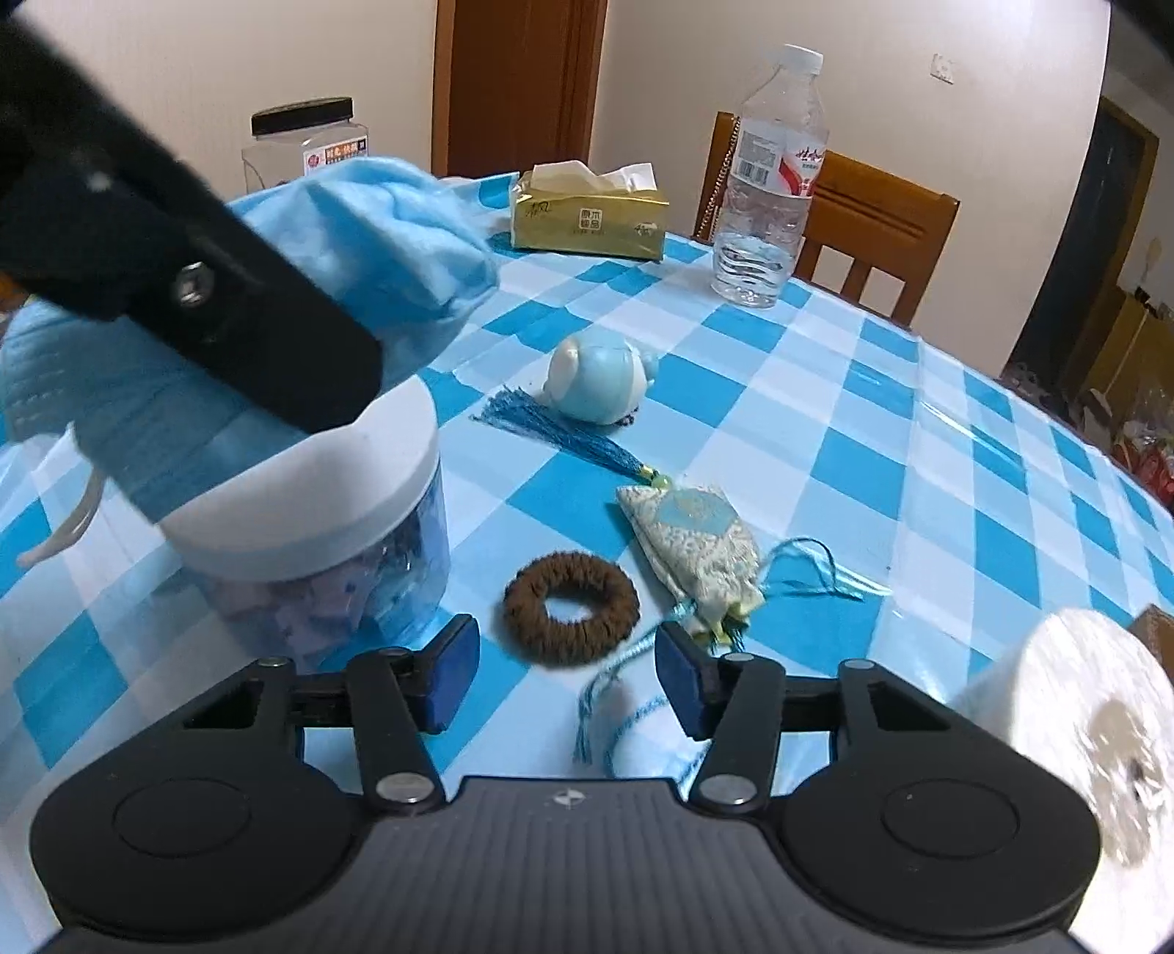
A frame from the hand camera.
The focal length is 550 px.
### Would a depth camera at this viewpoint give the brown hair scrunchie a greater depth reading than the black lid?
no

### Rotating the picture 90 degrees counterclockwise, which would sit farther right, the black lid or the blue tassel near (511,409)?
the blue tassel

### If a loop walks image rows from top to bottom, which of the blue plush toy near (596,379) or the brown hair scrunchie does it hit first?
the blue plush toy

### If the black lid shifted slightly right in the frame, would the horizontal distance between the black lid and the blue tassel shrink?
yes

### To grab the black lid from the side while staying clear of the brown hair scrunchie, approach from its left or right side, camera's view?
left

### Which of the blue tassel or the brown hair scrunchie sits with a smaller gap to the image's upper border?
the blue tassel

